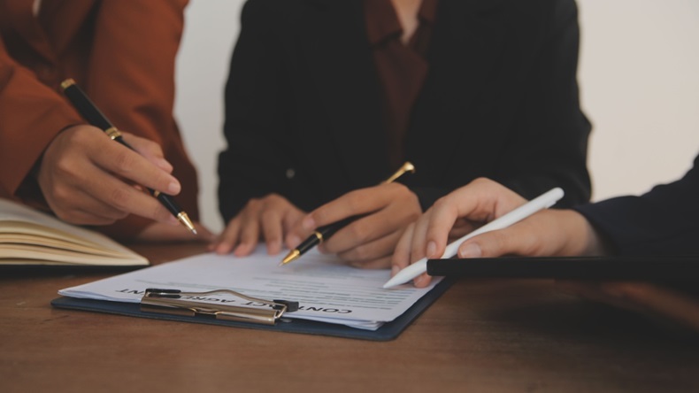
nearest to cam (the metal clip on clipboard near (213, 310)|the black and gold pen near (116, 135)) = metal clip on clipboard
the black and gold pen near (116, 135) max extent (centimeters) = 15.9
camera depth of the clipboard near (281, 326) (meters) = 0.489
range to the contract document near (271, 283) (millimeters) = 591
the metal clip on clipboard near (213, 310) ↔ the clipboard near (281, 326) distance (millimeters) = 46
